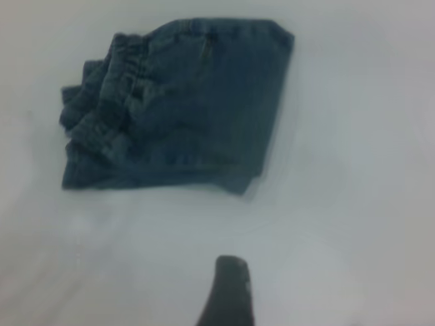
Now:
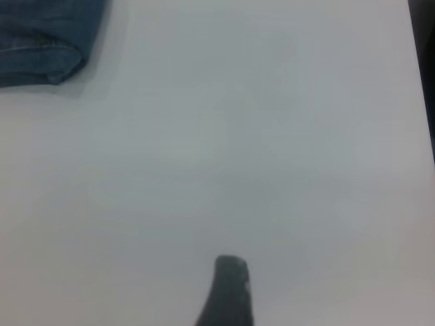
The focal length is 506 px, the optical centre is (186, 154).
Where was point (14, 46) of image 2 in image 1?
[197, 162]
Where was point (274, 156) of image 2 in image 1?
out of view
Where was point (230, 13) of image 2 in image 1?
[410, 106]
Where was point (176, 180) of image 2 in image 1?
[338, 307]
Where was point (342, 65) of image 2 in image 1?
out of view
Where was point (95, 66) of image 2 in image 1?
[267, 166]
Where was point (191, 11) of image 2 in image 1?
[367, 101]
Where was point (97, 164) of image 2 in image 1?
[267, 277]
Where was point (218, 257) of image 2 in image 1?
out of view
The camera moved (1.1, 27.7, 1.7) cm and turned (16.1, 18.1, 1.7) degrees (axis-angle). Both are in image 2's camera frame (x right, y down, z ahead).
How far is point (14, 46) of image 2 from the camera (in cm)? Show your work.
Match in image 1: (197, 162)
Lens distortion: small
Corrected for the turn = (197, 162) rotated by (-16.1, -18.1, -1.7) degrees = (31, 316)
Parallax in y = 316 - 46 = 270 px
Pixels from centre = 316 - 154 = 162 px
Depth = (focal length * move down - pixels from centre * move ahead) / parallax = (506 * 27.7 - 162 * 1.7) / 270 = (14016.2 - 275.4) / 270 = 13740.8 / 270 = 50.9 cm
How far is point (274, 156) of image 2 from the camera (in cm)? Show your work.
Match in image 1: out of view, so can't triangulate
Estimated depth: about 48.6 cm
